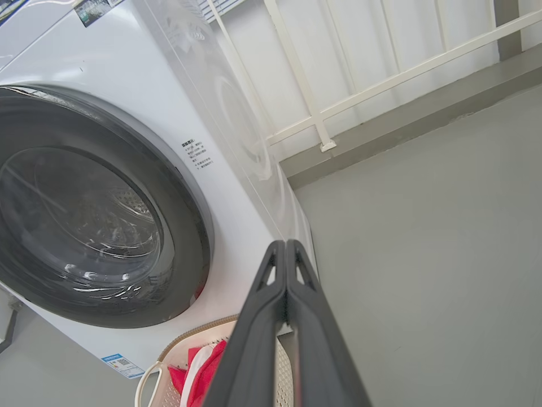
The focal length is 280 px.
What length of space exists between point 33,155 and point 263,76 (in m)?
0.951

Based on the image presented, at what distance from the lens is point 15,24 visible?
358 millimetres

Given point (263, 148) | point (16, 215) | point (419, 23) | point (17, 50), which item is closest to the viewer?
point (17, 50)

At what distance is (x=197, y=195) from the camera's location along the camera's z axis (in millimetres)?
441

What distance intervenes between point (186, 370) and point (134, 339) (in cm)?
15.8

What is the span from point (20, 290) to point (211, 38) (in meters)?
0.687

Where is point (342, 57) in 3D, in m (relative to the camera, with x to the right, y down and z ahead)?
(0.300, -0.619, 1.150)

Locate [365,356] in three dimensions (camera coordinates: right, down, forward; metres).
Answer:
(0.182, 0.299, 0.529)

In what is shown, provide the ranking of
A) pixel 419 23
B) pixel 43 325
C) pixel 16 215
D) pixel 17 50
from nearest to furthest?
pixel 17 50 → pixel 16 215 → pixel 419 23 → pixel 43 325

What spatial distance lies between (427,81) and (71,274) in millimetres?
1489

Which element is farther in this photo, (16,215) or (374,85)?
(374,85)

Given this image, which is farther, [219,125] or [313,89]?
[313,89]

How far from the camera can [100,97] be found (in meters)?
0.391

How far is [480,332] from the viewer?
0.464m

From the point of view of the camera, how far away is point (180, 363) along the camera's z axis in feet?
2.015

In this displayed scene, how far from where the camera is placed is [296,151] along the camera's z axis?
1344mm

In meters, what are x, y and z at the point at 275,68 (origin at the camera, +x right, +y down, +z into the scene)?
(0.015, -0.576, 1.163)

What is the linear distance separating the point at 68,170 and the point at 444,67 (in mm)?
1452

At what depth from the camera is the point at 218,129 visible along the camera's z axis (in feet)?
1.493

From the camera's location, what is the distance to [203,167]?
438mm

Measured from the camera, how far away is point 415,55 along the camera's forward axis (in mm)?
1149

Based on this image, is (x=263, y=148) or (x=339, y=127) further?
(x=339, y=127)

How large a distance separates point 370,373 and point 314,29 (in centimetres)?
118.8
